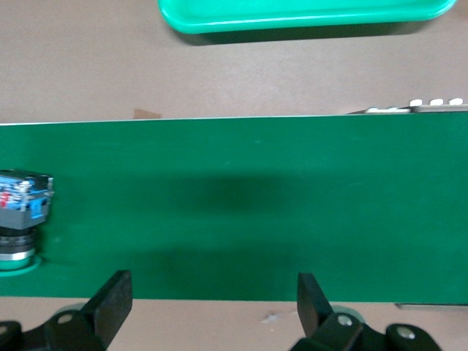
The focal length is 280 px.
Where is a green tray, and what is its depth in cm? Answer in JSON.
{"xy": [189, 16], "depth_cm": 25.7}
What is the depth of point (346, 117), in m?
0.20
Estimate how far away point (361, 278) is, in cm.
22.3
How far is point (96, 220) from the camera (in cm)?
23.1
